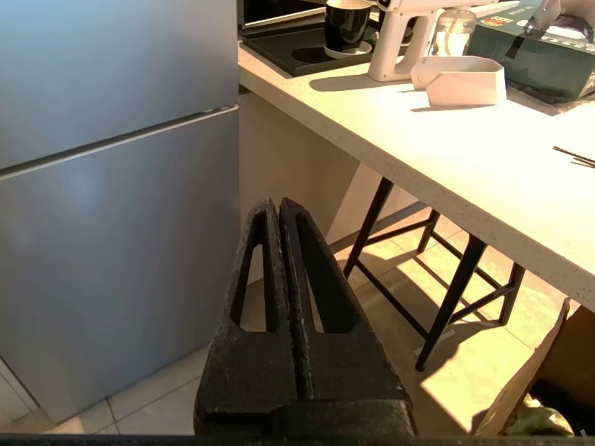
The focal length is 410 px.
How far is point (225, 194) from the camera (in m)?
0.976
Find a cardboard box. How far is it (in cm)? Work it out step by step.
Pixel: (564, 64)
Edges: (545, 98), (558, 26)
Size in the image = √((558 − 545)² + (98 − 26)²) = 73 px
Physical size ≈ 12.3 cm
Distance from the camera = focal length × physical size ÷ size in the image = 410 × 12.3 ÷ 73 = 69.1 cm
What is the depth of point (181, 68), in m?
0.731
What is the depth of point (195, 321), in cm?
121.6
